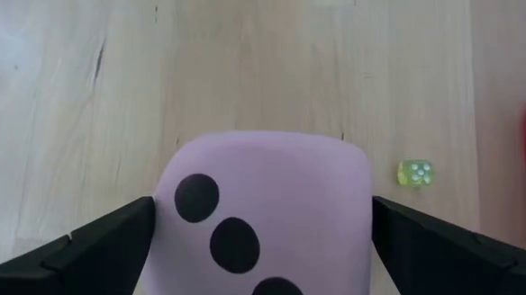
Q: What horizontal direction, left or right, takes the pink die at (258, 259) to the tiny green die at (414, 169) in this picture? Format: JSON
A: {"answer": "right"}
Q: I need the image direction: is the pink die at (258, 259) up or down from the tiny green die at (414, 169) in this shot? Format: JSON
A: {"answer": "down"}
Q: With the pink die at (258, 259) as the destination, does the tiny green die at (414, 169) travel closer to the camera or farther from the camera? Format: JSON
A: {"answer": "closer"}
